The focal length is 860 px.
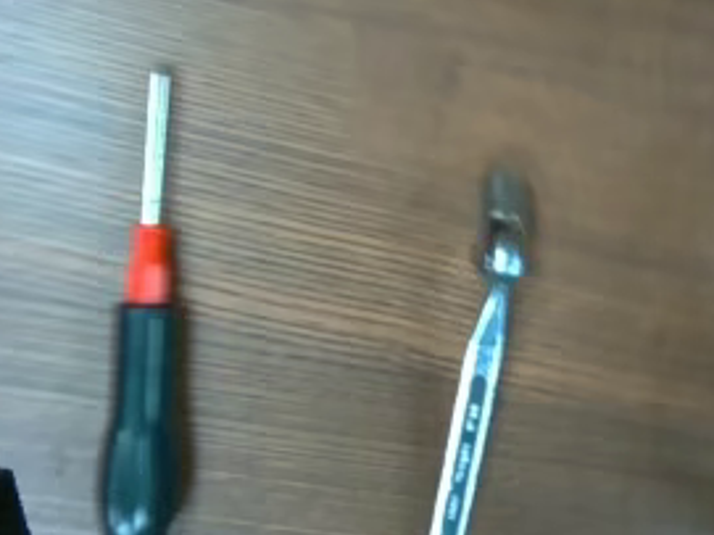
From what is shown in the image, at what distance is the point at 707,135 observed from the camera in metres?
0.276

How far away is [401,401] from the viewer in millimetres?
281

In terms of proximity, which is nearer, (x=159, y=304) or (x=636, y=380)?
(x=159, y=304)

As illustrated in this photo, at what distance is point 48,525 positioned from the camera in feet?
0.919

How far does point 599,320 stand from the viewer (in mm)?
280

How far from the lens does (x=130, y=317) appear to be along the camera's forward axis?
0.259m

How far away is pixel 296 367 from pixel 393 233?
0.053m

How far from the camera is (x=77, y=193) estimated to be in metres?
0.271

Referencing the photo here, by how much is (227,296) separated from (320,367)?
37 millimetres

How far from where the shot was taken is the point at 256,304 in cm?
27.6

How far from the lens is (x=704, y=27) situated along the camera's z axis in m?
0.272

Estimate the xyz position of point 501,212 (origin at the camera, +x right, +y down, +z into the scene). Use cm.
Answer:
(4.6, -1.8, 26.9)

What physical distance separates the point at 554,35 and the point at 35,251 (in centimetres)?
17.7

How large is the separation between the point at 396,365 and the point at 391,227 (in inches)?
1.74

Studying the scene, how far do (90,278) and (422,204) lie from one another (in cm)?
10.6

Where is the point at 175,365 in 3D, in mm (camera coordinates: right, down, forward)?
(-54, 29, 267)

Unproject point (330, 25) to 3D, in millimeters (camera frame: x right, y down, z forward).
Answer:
(-8, -77, 269)

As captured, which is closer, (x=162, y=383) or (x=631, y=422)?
(x=162, y=383)

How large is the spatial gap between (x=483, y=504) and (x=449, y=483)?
1.4 centimetres

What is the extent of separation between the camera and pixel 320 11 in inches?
10.58
